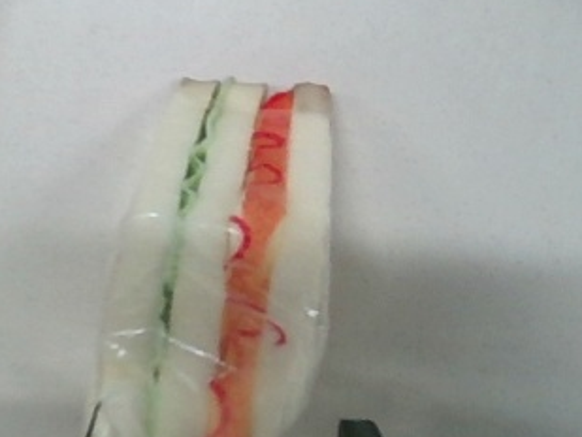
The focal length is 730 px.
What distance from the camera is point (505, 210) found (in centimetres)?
23.7

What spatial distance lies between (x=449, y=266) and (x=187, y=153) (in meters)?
0.09

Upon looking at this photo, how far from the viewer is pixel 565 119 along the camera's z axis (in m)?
0.24

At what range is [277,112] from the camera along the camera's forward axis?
8.46 inches

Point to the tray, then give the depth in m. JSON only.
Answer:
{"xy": [517, 110], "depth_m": 0.234}

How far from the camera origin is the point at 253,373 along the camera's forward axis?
16.2 cm

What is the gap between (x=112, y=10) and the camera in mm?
221

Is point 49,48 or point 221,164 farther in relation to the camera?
point 49,48

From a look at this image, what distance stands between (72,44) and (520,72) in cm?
13.8

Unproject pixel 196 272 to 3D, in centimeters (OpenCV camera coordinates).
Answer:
(-2.3, 1.3, 17.3)

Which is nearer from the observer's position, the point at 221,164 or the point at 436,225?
the point at 221,164

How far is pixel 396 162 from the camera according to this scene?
0.765 feet

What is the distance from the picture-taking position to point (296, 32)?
0.741 feet

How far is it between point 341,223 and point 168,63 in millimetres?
74

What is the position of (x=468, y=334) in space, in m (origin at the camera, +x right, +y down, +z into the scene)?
(0.055, 0.036, 0.241)

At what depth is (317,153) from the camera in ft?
0.68

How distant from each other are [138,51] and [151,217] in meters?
0.07

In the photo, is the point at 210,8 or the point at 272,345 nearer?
the point at 272,345

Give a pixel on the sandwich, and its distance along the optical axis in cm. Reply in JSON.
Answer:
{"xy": [215, 336], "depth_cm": 16.4}
